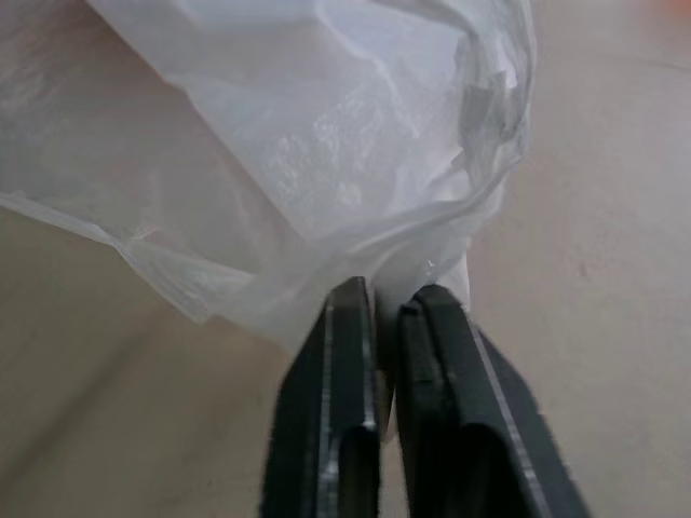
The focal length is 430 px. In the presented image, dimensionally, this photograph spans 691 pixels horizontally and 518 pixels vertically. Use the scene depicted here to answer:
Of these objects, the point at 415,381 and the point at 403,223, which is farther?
the point at 403,223

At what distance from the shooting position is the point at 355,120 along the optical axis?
0.119 m

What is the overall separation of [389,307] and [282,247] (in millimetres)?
42

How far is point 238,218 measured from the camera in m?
0.119

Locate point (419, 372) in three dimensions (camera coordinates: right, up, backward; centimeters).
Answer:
(1.2, -1.7, -6.5)

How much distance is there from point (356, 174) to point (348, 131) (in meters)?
0.014

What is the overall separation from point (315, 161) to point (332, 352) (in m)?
0.067

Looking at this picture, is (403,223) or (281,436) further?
(403,223)

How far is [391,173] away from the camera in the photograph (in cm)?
11.2

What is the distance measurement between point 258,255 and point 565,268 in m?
0.099

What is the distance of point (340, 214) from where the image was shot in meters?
0.110

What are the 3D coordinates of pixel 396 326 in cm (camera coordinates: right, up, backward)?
(1.0, -1.2, -7.7)

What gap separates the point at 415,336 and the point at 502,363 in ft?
0.046

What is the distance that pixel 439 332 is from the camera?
68 millimetres

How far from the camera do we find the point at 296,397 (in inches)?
2.43

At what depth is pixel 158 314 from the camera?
114 millimetres

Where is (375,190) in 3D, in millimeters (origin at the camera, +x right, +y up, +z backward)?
(9, 18, -110)

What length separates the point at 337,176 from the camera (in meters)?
0.114

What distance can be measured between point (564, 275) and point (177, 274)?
0.390 ft

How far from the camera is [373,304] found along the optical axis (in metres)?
0.081
